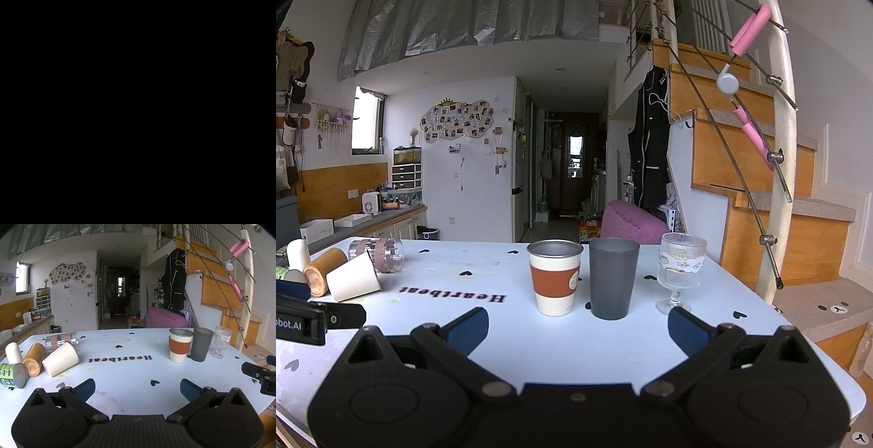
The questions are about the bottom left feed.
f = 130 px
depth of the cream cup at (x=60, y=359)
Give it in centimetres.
Somewhere near 32.6 centimetres.

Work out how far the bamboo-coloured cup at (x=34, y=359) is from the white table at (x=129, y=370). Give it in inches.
It's about 11.9 inches.

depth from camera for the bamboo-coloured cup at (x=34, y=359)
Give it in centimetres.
It's 29.5 centimetres away.

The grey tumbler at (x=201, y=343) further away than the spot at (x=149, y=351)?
no

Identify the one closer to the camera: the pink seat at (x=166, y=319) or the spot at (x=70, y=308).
The pink seat at (x=166, y=319), I think.

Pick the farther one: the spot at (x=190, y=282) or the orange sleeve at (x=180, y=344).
The spot at (x=190, y=282), I'd say.

